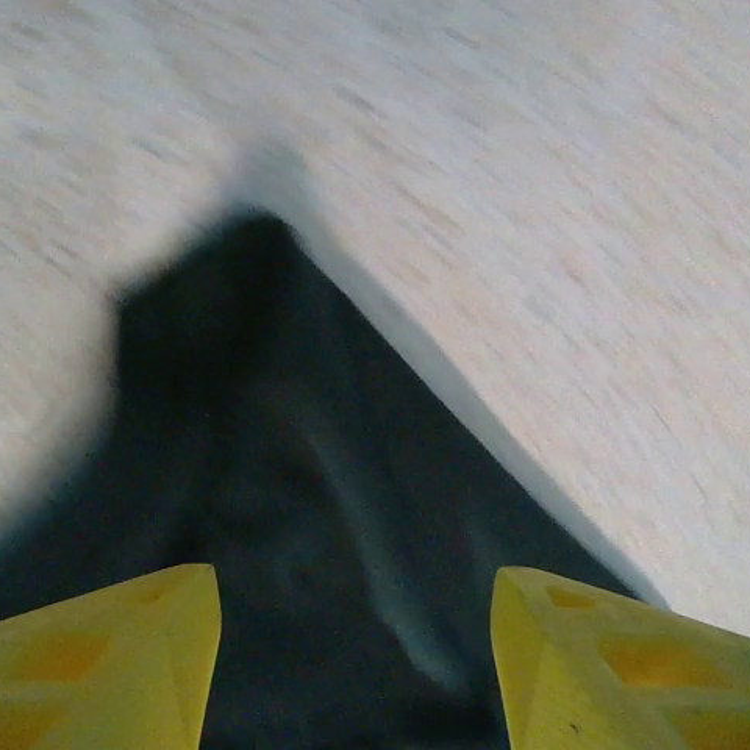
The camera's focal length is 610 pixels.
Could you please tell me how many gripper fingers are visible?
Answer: Two gripper fingers
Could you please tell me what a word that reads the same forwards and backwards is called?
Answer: Such a word is called a palindrome.
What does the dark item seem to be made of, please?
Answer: It seems to be made of soft fabric.
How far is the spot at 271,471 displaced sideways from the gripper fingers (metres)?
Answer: 0.027 m to the left
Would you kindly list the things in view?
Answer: Dark fabric-like item, pale surface, yellow gripper fingers
